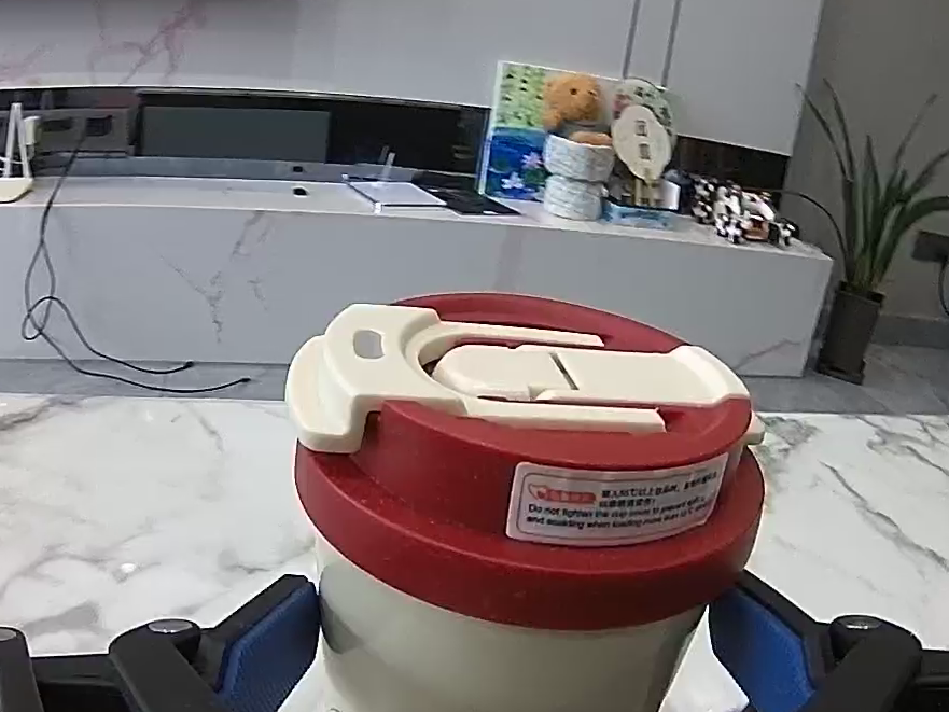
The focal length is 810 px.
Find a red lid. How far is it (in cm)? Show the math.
Position in the image: (493, 521)
Edge pixels: (528, 428), (531, 626)
Apparent size = sqrt((531 - 528)^2 + (626 - 428)^2) = 198 px
Actual size ≈ 2.6 cm
Depth = focal length * actual size / apparent size = 810 * 2.6 / 198 = 10.6 cm
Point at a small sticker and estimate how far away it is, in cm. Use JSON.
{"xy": [554, 502], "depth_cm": 10.1}
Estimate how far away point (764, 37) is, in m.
1.76
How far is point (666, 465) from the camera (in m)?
0.10
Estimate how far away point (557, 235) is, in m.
1.57
